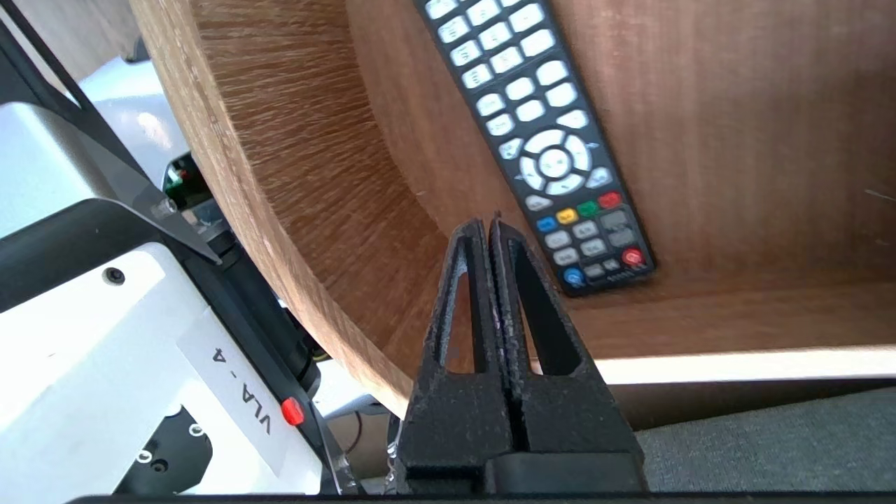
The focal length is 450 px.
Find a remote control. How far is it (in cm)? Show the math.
Location: (495, 36)
Edge pixels: (494, 156), (591, 105)
Size in pixels = sqrt((591 - 494)^2 + (156 - 105)^2) = 110 px
Actual size: about 4.8 cm
Depth = focal length * actual size / size in pixels = 450 * 4.8 / 110 = 19.6 cm
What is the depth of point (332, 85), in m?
0.21
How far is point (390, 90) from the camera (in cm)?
23.7
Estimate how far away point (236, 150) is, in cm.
15.1
